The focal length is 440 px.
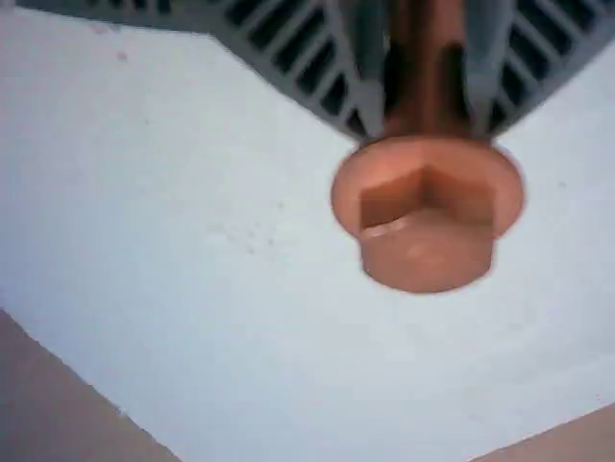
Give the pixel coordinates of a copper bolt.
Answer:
[429, 217]

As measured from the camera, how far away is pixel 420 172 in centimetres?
7.7
